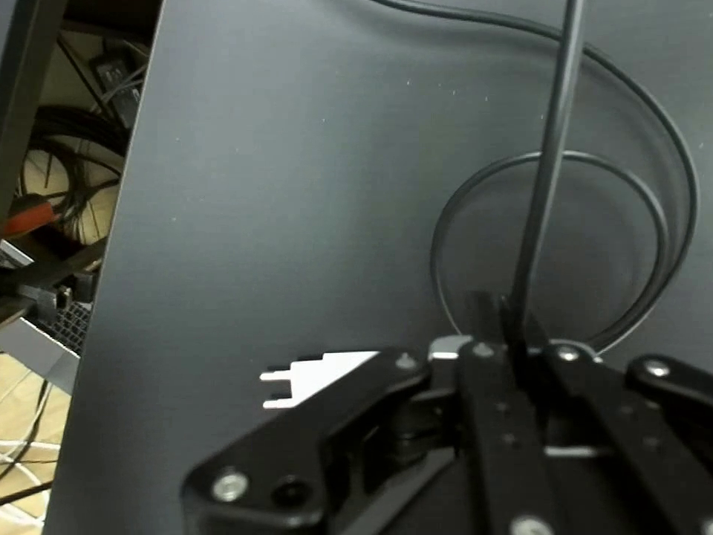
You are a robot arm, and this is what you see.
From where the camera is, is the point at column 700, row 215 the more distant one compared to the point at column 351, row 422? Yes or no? Yes
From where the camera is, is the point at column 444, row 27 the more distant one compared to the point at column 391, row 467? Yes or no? Yes
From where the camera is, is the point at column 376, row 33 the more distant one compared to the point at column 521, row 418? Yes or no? Yes
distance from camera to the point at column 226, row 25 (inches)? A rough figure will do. Around 11in
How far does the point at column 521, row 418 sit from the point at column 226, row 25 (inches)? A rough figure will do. Around 10in
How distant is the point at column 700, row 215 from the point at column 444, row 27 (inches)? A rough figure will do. Around 7in
